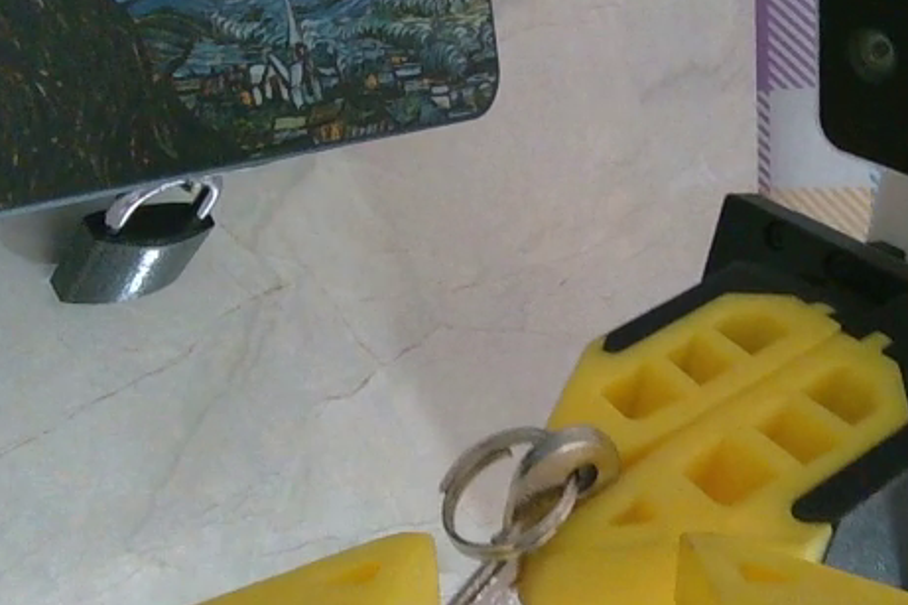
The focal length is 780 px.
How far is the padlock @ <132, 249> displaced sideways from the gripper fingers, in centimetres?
left 10.2 cm

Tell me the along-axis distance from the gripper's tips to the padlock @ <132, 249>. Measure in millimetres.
103 mm

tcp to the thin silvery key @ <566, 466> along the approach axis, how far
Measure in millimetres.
14 mm

